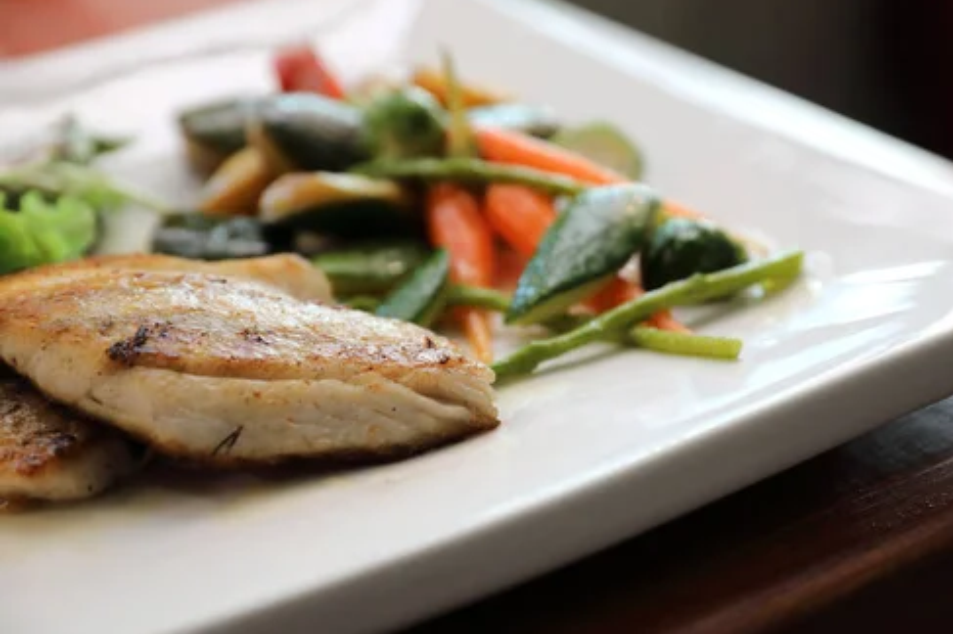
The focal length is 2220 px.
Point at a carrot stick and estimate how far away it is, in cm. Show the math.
Location: (554, 161)
Endpoints: (476, 134), (699, 214)
Apparent span = √((699 − 476)² + (214 − 134)²) = 237 px
Actual span ≈ 5.8 cm
Distance = focal length × actual span / apparent span = 2220 × 5.8 / 237 = 54.3 cm
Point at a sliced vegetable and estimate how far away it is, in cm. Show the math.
Location: (654, 304)
Endpoints: (494, 366), (799, 257)
Apparent span = √((799 − 494)² + (366 − 257)²) = 324 px
Actual span ≈ 6.8 cm
Distance = focal length × actual span / apparent span = 2220 × 6.8 / 324 = 46.6 cm
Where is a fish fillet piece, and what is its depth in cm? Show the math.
Location: (255, 267)
Endpoints: (12, 278), (329, 282)
Apparent span = √((329 − 12)² + (282 − 278)²) = 317 px
Actual span ≈ 6.6 cm
Distance = focal length × actual span / apparent span = 2220 × 6.6 / 317 = 46.2 cm
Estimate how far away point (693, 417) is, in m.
0.409
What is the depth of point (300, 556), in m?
0.378
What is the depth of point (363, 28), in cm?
69.0
